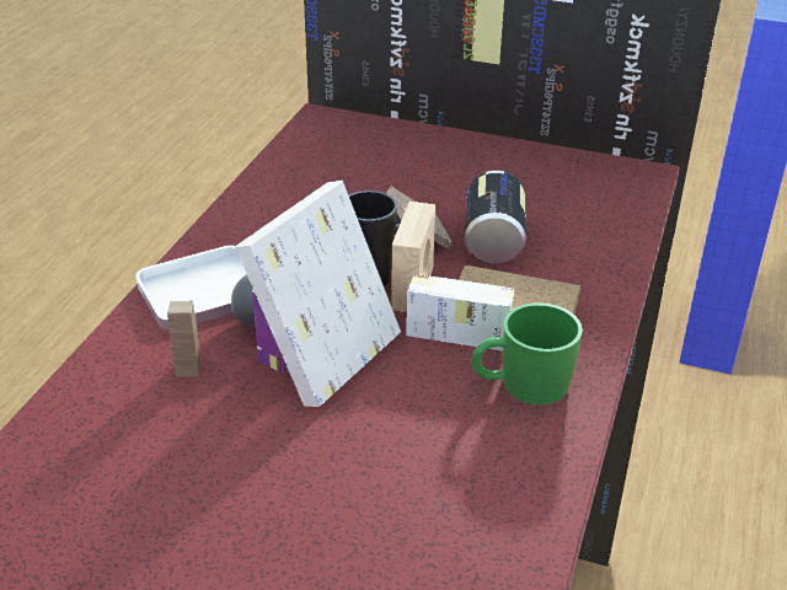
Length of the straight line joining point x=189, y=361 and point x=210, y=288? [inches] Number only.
6.2
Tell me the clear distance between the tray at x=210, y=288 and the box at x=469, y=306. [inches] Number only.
6.8
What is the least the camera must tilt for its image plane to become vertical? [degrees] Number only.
36
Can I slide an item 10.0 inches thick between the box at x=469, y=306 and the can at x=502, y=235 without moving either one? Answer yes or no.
No
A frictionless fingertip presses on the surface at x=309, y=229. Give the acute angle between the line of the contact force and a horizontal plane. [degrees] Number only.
24
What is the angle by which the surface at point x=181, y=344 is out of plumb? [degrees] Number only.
0
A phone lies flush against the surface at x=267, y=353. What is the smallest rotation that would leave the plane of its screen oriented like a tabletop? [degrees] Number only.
90
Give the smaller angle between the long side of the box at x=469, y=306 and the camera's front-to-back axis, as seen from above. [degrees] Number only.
77
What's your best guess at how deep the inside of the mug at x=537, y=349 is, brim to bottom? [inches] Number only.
2.9
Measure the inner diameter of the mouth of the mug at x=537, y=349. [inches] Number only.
2.8
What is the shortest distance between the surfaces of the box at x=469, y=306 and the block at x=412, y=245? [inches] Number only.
0.4
